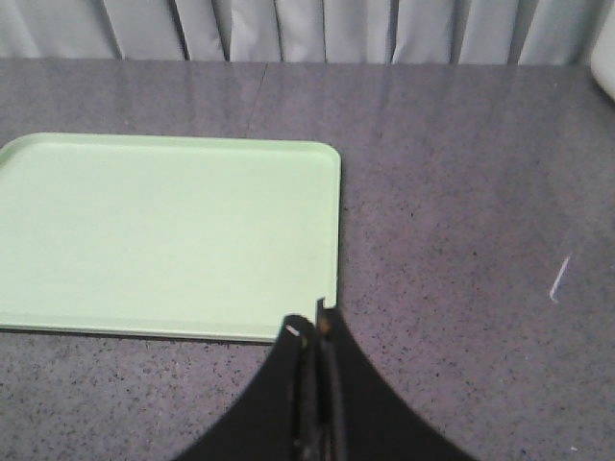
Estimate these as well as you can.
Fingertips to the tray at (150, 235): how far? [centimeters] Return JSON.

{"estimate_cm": 34.5}

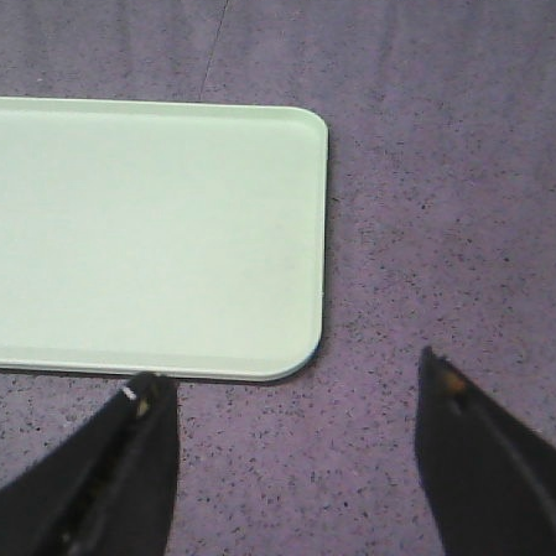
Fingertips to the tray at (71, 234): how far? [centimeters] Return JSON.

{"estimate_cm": 33.4}

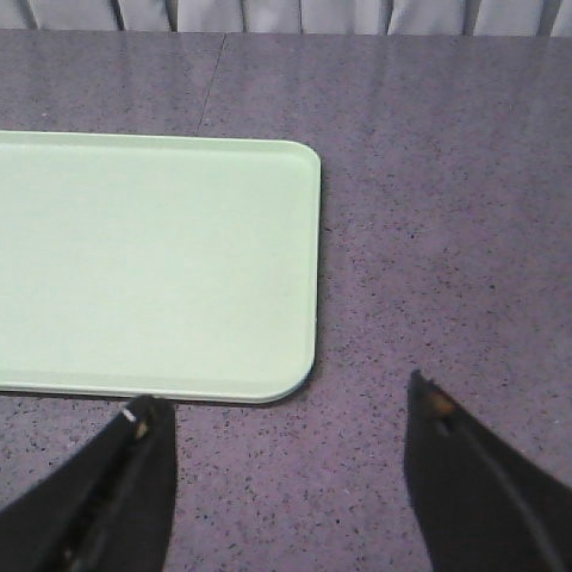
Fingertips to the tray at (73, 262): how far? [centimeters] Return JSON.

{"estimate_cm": 33.6}

